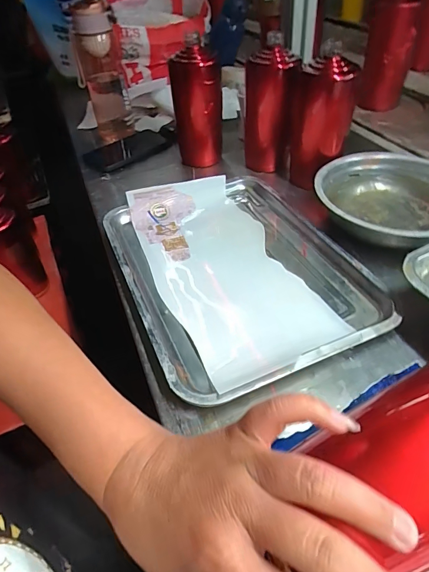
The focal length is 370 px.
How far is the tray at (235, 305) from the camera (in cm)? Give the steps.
Opposite edges: (161, 366), (374, 276)
True span ≈ 28.9 cm
Span in the image = √((374 − 161)² + (366 − 276)²) = 231 px
Distance = focal length × true span / span in the image = 370 × 28.9 / 231 = 46.3 cm
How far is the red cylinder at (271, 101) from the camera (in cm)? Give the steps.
Opposite edges: (277, 44), (255, 172)
True span ≈ 20.6 cm
Span in the image = √((277 − 255)² + (172 − 44)²) = 130 px
Distance = focal length × true span / span in the image = 370 × 20.6 / 130 = 58.6 cm
